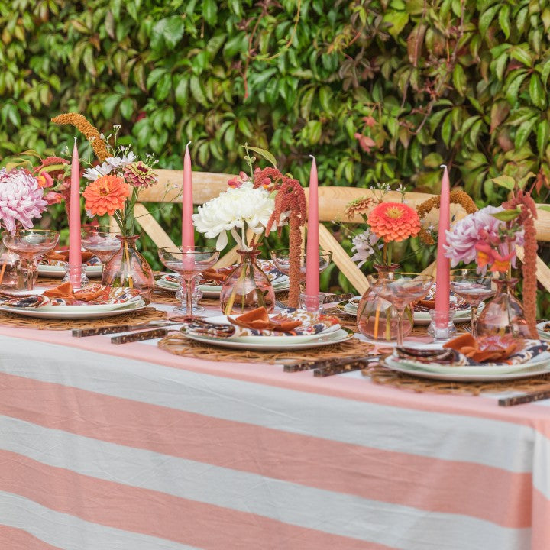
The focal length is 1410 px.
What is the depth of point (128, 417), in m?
2.180
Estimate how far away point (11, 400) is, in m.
2.317
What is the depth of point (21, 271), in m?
2.780
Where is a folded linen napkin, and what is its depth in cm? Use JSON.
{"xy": [279, 321], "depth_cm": 232.2}
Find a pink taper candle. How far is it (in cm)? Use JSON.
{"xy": [440, 254], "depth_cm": 229.2}
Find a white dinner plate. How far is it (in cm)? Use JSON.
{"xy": [278, 345], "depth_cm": 221.9}
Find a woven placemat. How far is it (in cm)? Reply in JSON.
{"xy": [257, 356], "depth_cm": 218.4}
